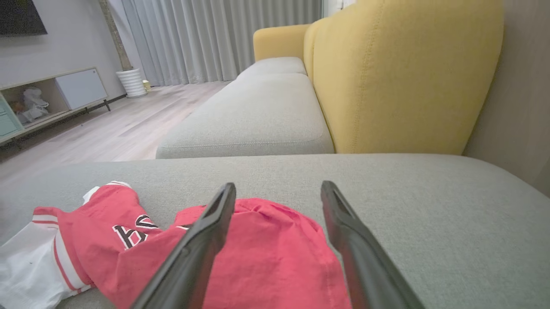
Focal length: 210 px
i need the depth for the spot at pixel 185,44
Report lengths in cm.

Close to 340.4 cm.

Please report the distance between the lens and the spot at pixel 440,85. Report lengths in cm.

Estimated at 43.6 cm.

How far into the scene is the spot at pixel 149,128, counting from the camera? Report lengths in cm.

I'd estimate 181.8 cm.

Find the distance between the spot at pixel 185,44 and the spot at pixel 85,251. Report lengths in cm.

My estimate is 406.0 cm.

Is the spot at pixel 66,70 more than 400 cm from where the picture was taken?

No

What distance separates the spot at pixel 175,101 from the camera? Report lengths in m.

The spot at pixel 175,101 sits about 2.598 m away.

